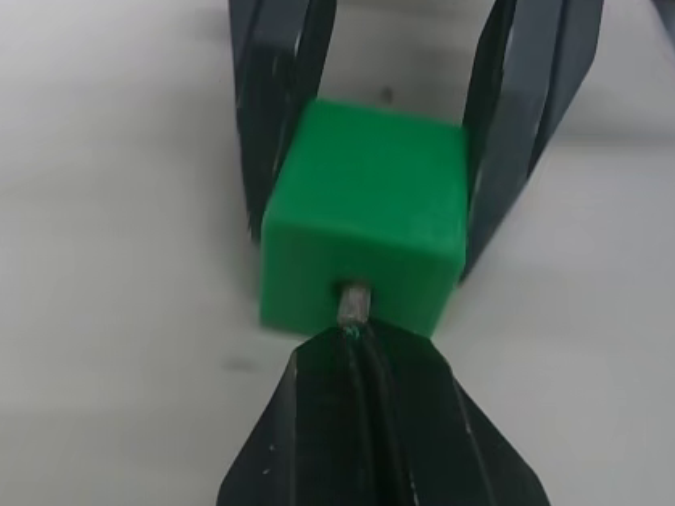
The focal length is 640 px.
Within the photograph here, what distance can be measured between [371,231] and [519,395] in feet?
0.13

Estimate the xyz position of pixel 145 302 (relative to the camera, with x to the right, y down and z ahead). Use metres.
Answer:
(-0.034, 0.009, 0.111)

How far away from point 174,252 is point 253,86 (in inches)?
1.43

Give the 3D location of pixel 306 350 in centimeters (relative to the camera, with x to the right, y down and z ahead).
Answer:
(-0.4, 1.4, 9.0)

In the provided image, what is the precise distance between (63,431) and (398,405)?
5.5cm

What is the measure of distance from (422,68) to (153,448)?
110mm

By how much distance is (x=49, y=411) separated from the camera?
9.7cm

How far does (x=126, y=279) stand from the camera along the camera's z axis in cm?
11.4

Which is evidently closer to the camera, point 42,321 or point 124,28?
point 42,321

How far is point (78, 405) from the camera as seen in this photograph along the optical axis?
0.10m

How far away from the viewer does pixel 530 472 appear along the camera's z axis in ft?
0.23

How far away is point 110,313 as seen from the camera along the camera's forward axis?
10.9cm

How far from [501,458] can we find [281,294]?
0.04 meters

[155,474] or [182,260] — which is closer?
[155,474]

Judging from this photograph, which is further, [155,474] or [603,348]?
[603,348]

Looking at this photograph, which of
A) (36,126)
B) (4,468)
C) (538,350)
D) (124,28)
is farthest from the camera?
(124,28)

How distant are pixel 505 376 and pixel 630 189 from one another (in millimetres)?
56

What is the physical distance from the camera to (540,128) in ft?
0.33

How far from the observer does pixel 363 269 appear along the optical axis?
0.09 m

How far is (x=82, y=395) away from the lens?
99mm

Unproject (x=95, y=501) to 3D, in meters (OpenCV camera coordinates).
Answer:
(-0.035, 0.036, 0.089)

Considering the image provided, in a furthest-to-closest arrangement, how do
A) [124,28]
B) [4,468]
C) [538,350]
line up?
1. [124,28]
2. [538,350]
3. [4,468]

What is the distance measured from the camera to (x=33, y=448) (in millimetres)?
93
